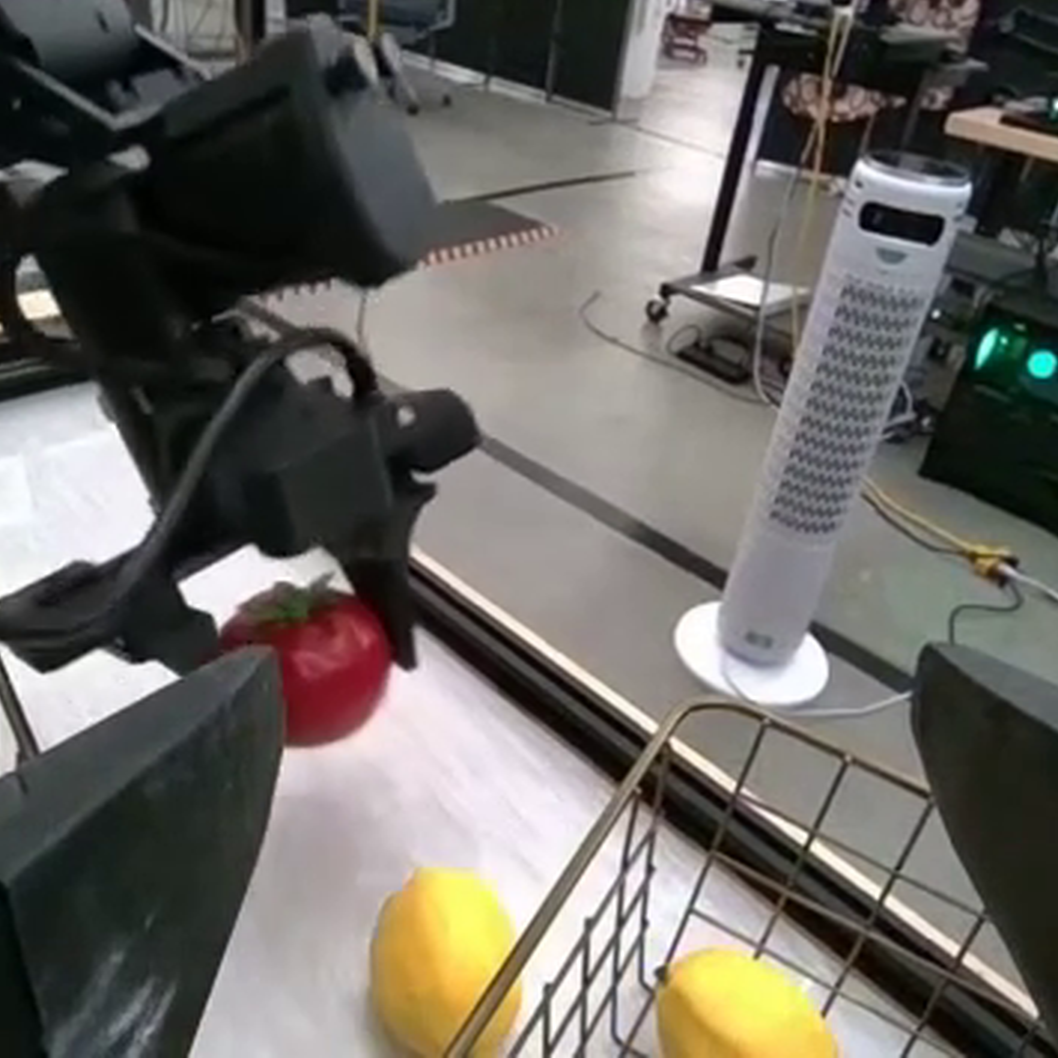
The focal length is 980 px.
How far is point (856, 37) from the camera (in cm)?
258.0
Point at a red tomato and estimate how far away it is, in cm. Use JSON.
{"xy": [314, 624], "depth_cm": 38.4}
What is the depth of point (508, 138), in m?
5.166
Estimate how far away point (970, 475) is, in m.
2.573
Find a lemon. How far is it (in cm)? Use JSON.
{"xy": [731, 1008], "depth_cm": 30.0}
